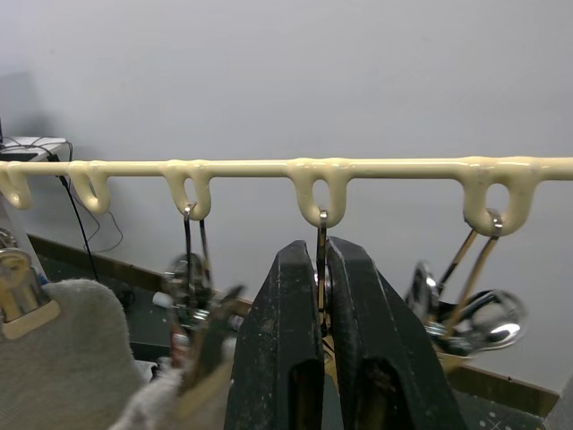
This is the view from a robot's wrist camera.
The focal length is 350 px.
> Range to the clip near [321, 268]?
The camera sees the clip near [321, 268] at a depth of 9.8 cm.
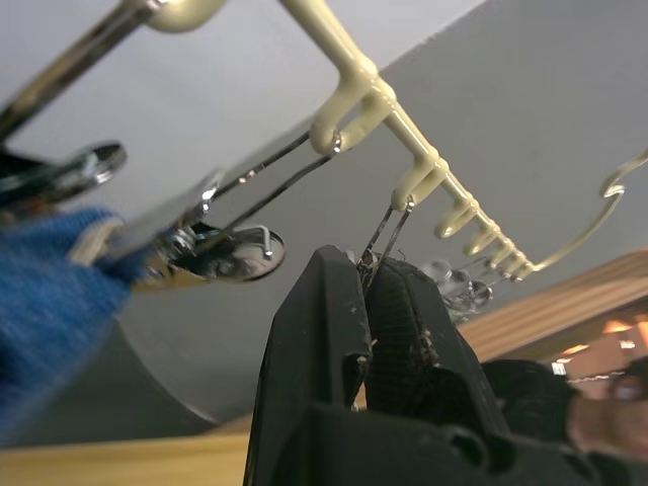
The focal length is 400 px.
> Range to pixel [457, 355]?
The camera sees pixel [457, 355] at a depth of 6.5 cm.
